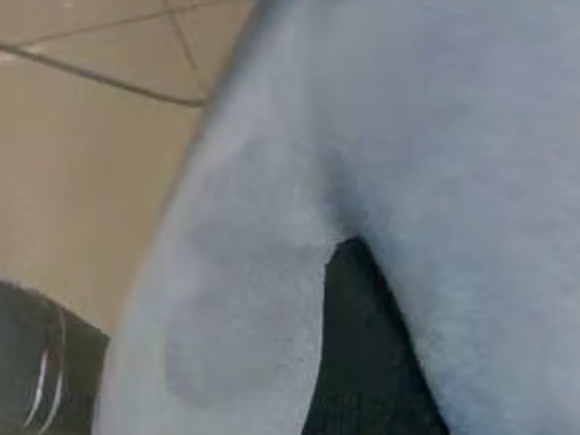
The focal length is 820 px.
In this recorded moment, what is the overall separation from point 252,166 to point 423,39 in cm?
4.2

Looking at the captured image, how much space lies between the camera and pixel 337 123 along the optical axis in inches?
3.77

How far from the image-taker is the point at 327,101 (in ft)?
0.33

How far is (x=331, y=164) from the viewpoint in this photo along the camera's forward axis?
0.319 ft

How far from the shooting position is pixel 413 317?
67 millimetres

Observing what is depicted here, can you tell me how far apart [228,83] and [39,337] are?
1.095 ft

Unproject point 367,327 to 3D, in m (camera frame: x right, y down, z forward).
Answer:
(0.007, 0.009, 0.069)

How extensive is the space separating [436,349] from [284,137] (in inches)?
2.05

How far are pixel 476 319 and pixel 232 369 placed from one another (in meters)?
0.06

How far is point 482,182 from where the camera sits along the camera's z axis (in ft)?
0.22

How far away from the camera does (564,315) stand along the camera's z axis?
59 millimetres

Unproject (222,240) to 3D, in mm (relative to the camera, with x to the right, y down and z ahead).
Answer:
(-9, 3, 123)

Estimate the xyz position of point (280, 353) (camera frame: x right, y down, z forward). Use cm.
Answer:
(-0.1, 1.9, 11.5)

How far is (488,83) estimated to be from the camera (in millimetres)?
71

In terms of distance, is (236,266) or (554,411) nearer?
(554,411)

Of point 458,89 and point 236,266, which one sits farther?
point 236,266

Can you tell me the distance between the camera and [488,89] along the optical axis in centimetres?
7.1

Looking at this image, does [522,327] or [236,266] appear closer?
[522,327]

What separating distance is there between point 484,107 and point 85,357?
42.7 cm

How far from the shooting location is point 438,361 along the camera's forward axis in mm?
63
